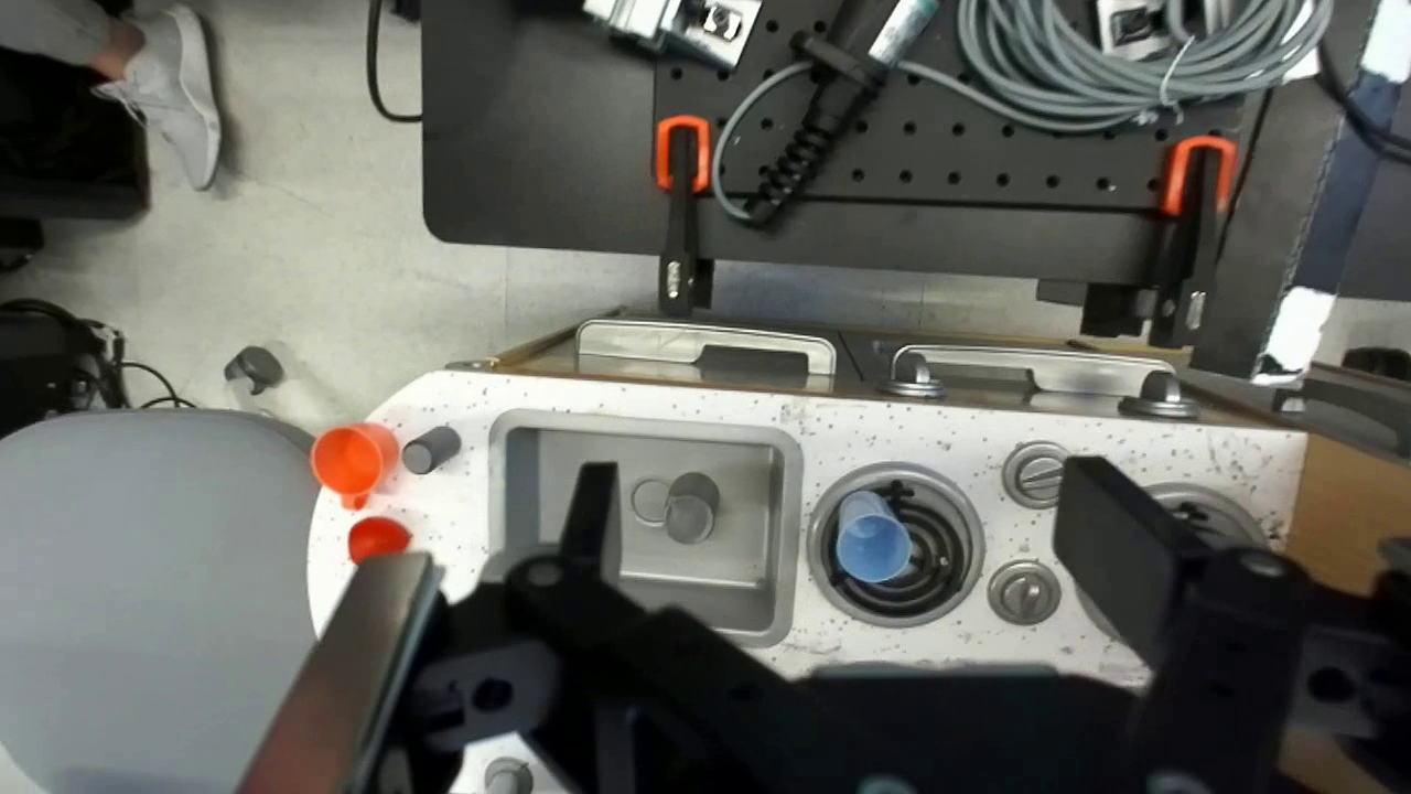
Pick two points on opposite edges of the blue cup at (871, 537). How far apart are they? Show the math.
True size ≈ 4.8 cm
Endpoints: (838, 537), (908, 537)
Size in the image = 908 - 838 = 70 px
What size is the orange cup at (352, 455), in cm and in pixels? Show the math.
True size ≈ 6.0 cm
Endpoints: (329, 487), (376, 425)
Size in the image = √((376 - 329)² + (487 - 425)²) = 78 px
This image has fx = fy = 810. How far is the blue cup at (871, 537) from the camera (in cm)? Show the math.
Distance from the camera = focal length · true size / size in the image = 810 · 4.8 / 70 = 55.5 cm
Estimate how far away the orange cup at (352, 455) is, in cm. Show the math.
Distance from the camera = focal length · true size / size in the image = 810 · 6.0 / 78 = 62.3 cm
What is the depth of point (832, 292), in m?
1.082
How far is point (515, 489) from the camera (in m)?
0.675
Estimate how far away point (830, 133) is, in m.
0.430
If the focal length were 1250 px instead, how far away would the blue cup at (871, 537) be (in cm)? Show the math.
Distance from the camera = focal length · true size / size in the image = 1250 · 4.8 / 70 = 85.7 cm
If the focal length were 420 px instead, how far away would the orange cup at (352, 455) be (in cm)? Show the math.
Distance from the camera = focal length · true size / size in the image = 420 · 6.0 / 78 = 32.3 cm
